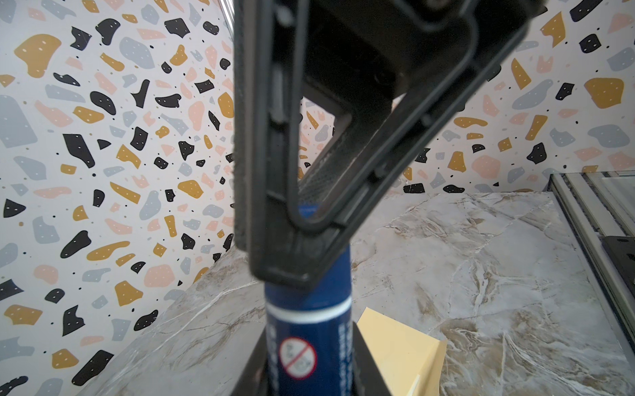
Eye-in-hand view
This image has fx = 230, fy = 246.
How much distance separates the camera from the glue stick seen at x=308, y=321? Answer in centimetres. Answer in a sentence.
The glue stick seen at x=308, y=321 is at a depth of 5.4 cm.
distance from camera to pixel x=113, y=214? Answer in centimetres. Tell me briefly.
The depth of pixel x=113, y=214 is 44.8 cm.
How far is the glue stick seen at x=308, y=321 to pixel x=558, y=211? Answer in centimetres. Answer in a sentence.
The direct distance between the glue stick seen at x=308, y=321 and pixel x=558, y=211 works out to 59.1 cm.
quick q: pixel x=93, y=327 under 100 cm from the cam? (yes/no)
yes
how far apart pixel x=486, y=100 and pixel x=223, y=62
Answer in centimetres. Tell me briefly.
Straight-line distance, pixel x=486, y=100 to pixel x=223, y=62: 68.1 cm.
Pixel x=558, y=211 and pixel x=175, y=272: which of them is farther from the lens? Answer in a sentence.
In terms of distance to the camera, between pixel x=558, y=211 and pixel x=175, y=272 the larger belongs to pixel x=175, y=272.
